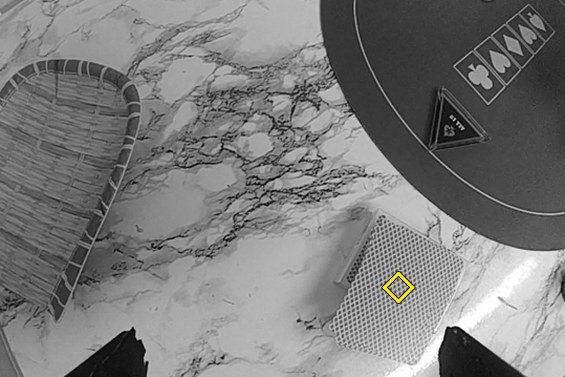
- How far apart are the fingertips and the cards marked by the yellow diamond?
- Something like 16.4 cm.
